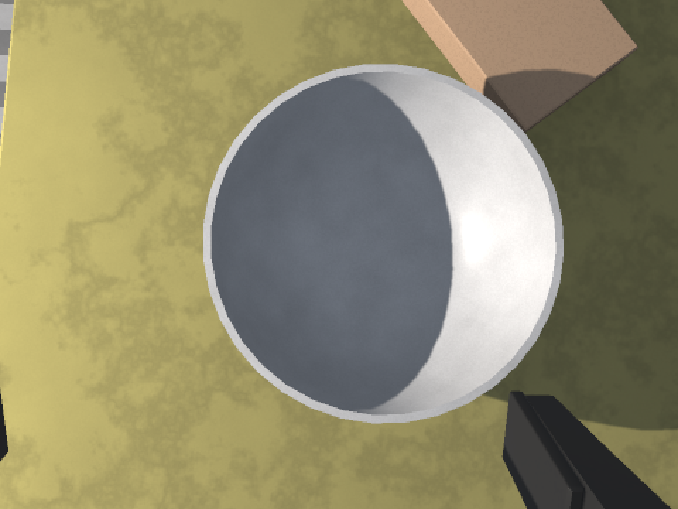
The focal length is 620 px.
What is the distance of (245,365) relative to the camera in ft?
0.915

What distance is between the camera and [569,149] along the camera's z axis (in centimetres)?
29.2

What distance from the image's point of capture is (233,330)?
0.229m

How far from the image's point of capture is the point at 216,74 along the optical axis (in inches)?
11.42

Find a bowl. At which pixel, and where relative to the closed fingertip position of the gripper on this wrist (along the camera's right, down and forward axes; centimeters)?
(383,243), offset (3.5, -3.5, 16.8)

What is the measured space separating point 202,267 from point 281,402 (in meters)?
0.070

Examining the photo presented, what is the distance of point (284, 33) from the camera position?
29.3 cm

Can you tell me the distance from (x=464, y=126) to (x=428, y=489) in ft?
0.519

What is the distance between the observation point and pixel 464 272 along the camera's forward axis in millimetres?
276

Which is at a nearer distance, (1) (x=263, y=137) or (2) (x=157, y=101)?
(1) (x=263, y=137)

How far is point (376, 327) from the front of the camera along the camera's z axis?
0.277 meters

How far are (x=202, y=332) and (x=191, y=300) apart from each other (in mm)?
16

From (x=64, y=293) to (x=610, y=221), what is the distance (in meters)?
0.252

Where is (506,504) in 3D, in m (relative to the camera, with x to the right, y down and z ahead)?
(0.074, 0.110, 0.277)

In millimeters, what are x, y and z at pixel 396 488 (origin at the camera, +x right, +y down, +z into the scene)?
(25, 103, 276)

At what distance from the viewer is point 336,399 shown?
0.236 m

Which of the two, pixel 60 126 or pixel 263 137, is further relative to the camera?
pixel 60 126
